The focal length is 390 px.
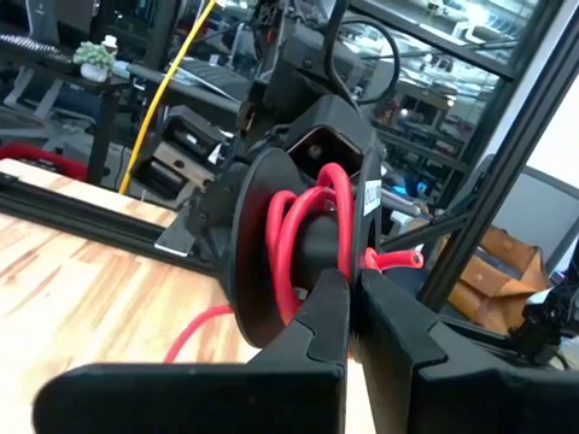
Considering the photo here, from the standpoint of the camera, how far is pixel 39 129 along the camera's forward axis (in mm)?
2691

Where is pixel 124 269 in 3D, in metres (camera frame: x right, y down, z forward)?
(-0.231, 0.074, 0.557)

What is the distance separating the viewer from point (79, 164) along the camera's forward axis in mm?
2497

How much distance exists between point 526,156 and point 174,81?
79.7 cm

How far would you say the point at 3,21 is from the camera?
2.435 metres

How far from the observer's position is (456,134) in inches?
142.22

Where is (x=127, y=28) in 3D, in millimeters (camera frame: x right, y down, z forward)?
(-1222, -1426, 2997)

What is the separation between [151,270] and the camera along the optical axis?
0.576 m

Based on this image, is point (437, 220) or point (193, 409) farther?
point (437, 220)

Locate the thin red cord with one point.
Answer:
[282, 256]

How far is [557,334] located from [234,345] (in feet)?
1.882

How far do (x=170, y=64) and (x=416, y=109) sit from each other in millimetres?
3080

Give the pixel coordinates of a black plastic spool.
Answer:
[249,242]

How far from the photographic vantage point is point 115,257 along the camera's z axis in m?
0.573

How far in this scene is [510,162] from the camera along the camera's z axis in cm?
54.7

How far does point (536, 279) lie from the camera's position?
1.334m

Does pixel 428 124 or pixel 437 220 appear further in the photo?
pixel 428 124

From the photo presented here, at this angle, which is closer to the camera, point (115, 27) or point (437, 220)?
point (437, 220)

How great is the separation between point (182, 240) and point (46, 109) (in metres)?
2.506
